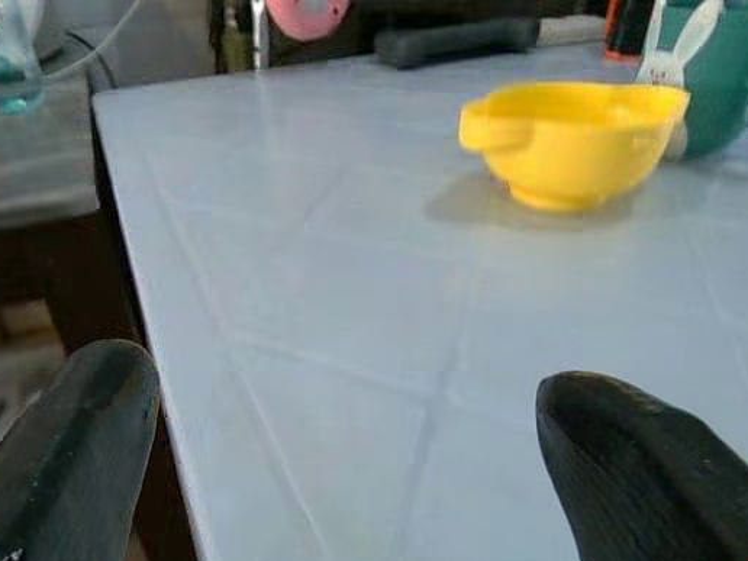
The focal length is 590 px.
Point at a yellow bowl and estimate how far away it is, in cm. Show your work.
Pixel: (570, 145)
Edge pixels: (464, 147), (666, 147)
Size in the image = 666 − 464 = 202 px
Actual size ≈ 10.5 cm
Distance = focal length × actual size / size in the image = 590 × 10.5 / 202 = 30.7 cm
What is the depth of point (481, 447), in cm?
19.9
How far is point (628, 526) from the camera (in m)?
0.075
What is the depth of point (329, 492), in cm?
18.6
